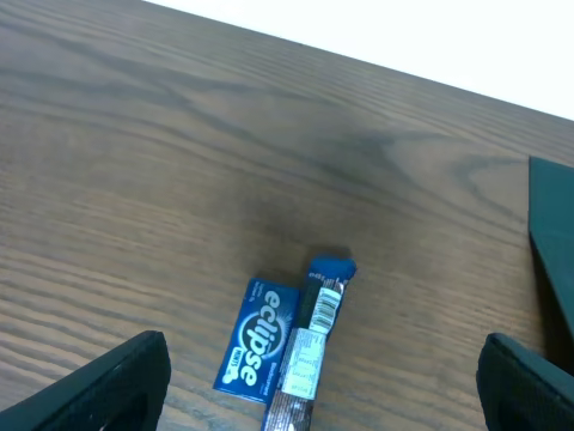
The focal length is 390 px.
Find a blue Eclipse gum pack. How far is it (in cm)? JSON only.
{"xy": [248, 375], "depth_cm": 24.9}
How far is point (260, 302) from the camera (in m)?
0.269
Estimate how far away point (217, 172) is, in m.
0.328
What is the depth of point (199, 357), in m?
0.271
